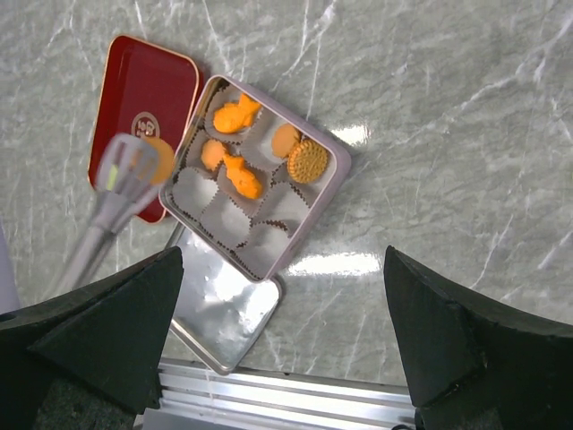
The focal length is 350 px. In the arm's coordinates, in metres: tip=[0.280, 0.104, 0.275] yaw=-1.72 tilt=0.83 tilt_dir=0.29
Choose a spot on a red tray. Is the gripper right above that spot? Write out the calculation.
Red tray: pixel (152, 87)
Going straight down, the gripper lands at: (392, 198)
Error right in the picture ≈ -0.335 m
Error up in the picture ≈ 0.146 m
Picture right, in the arm's axes = (cos(yaw), sin(yaw)) = (cos(-1.72), sin(-1.72)) = (-0.149, -0.989)
Picture up, in the arm's axes = (-sin(yaw), cos(yaw)) = (0.989, -0.149)
Move = error right × picture right + error up × picture up = -0.335 × (-0.149, -0.989) + 0.146 × (0.989, -0.149) = (0.194, 0.310) m
New position = tip + move = (0.280, 0.104) + (0.194, 0.310) = (0.474, 0.414) m
Distance to move = √(0.194² + 0.310²) = 0.366 m
Lined up (within 0.02 m)? 0.366 ≥ 0.02, so no
